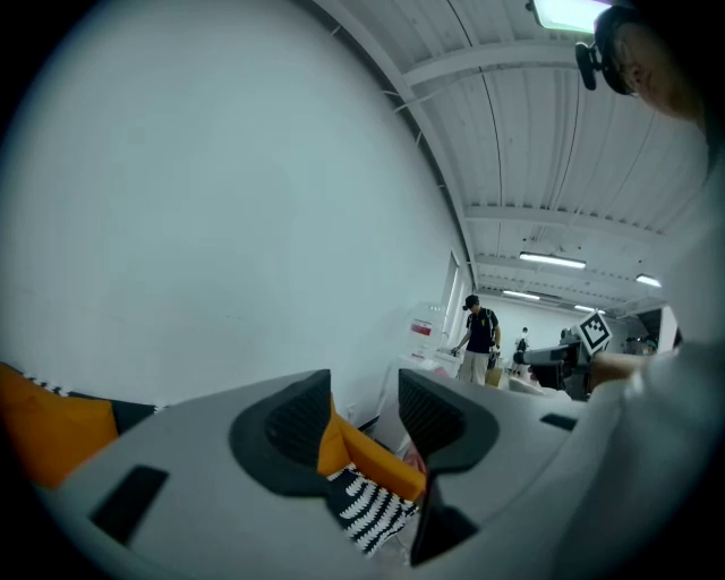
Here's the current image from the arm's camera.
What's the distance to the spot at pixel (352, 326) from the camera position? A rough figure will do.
It's about 97 cm away.

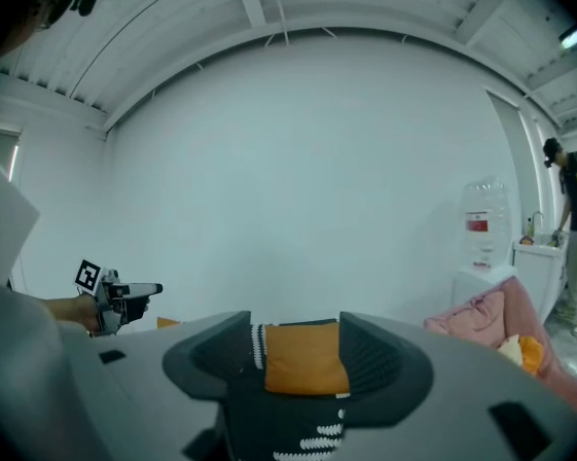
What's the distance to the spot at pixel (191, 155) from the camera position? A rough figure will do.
It's about 89 cm away.

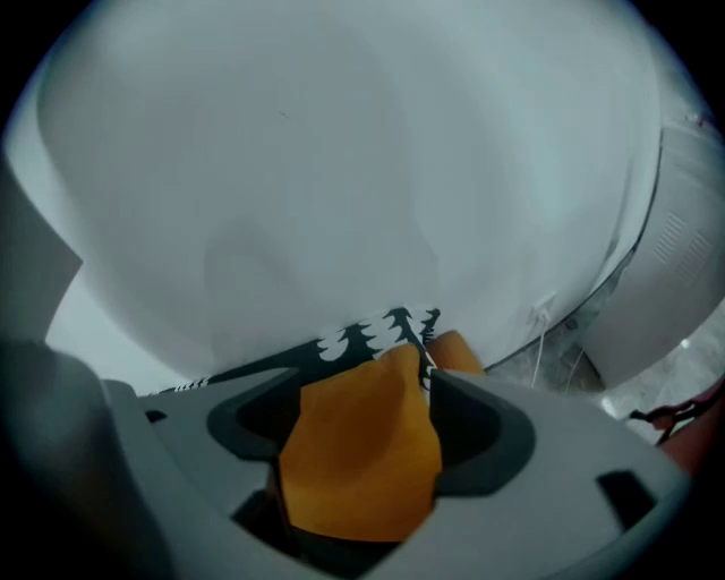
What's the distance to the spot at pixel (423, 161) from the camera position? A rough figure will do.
It's about 12 cm away.

